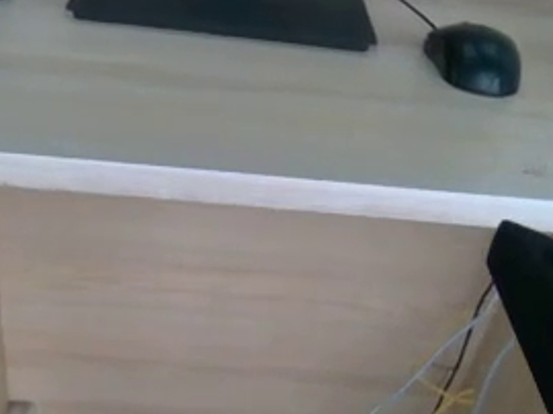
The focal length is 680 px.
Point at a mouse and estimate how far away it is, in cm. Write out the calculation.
Pixel: (470, 52)
Edge pixels: (425, 50), (518, 66)
Size in the image = sqrt((518 - 425)^2 + (66 - 50)^2) = 94 px
Physical size: about 6.3 cm
Depth = focal length * physical size / size in the image = 680 * 6.3 / 94 = 45.6 cm
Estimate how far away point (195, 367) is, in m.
1.08
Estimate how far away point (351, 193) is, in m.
0.34
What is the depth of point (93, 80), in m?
0.41
